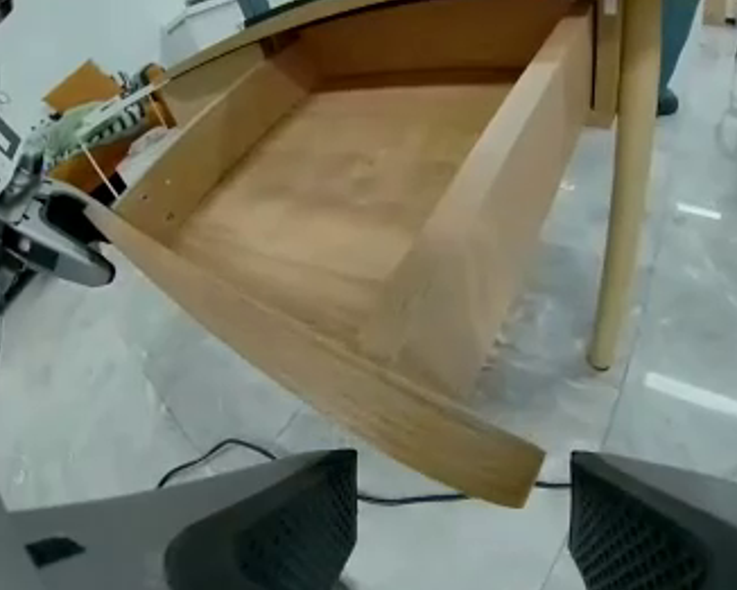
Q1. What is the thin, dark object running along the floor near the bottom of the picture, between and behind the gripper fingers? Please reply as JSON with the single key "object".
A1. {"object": "cable"}

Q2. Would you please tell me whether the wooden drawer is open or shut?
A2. It is open.

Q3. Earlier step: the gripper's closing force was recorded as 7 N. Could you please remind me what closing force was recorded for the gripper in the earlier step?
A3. The recorded closing force was 7 N.

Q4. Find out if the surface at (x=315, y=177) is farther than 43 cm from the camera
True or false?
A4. False.

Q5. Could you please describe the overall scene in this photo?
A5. A piece of light wooden furniture stands on a shiny, pale floor, with an empty drawer pulled out towards the camera. Two dark, textured gripper fingers appear at the bottom edge, and part of another mechanical device is at the left. A dark cable runs across the floor, and assorted items are visible in the background.

